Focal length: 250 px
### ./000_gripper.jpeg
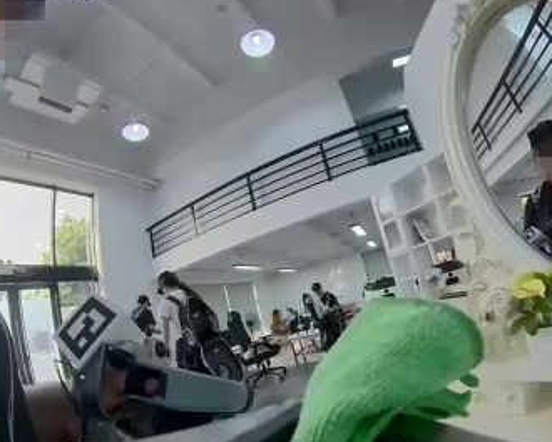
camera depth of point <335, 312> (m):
3.1
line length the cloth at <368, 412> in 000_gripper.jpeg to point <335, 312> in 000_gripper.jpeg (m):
3.4
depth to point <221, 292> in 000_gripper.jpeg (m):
5.9
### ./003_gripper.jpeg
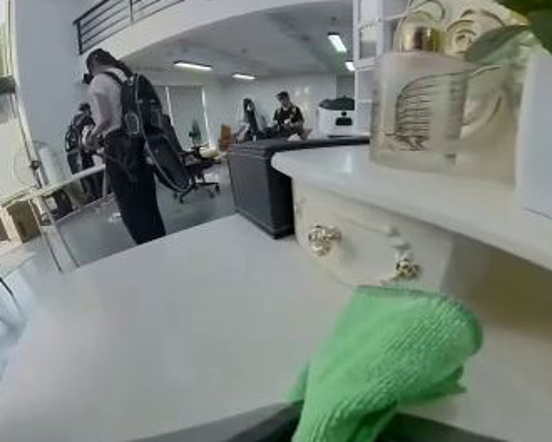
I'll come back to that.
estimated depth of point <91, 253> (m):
2.4
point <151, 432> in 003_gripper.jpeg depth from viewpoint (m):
0.1
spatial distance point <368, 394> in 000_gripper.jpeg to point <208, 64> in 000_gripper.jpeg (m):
5.4
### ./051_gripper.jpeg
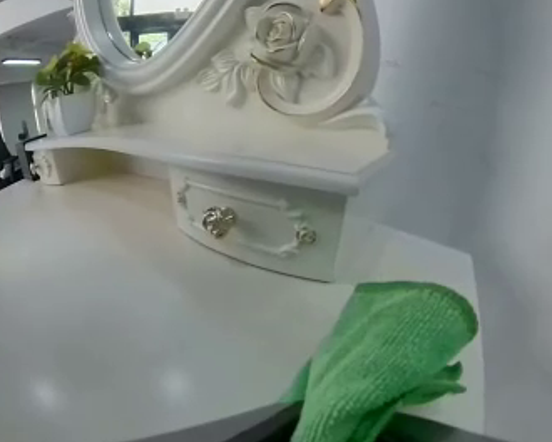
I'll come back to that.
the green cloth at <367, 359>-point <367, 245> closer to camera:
green cloth at <367, 359>
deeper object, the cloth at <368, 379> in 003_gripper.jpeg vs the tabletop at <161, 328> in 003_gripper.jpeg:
tabletop
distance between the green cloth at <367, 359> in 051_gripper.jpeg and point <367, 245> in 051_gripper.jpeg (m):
0.2
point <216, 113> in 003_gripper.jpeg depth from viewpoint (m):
5.1
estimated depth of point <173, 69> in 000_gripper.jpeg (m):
4.4
